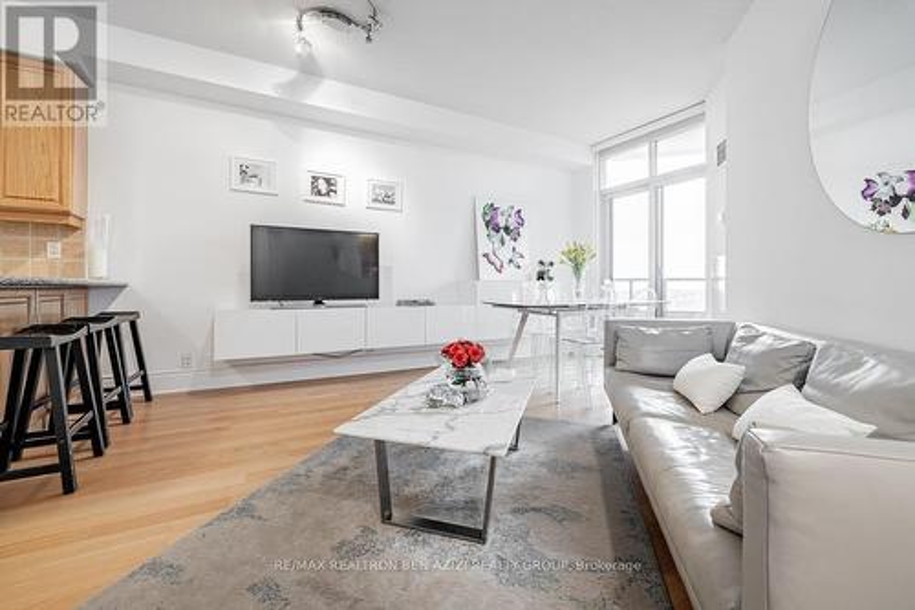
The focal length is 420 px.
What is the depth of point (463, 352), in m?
1.932
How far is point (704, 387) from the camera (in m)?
1.956
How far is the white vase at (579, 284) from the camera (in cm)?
382.4
